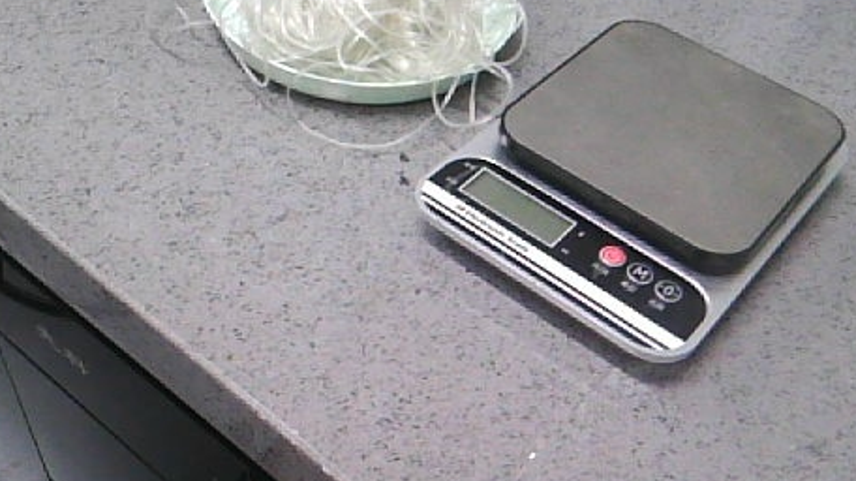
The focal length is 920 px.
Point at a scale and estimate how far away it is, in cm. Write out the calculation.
Position in the image: (635, 188)
Endpoints: (523, 95), (766, 258)
Size in the image = √((766 − 523)² + (258 − 95)²) = 293 px
Physical size ≈ 14.0 cm
Depth = focal length × physical size ÷ size in the image = 920 × 14.0 ÷ 293 = 44.0 cm
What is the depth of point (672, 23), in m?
0.59
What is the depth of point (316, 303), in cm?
41.3
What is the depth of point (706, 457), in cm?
38.2
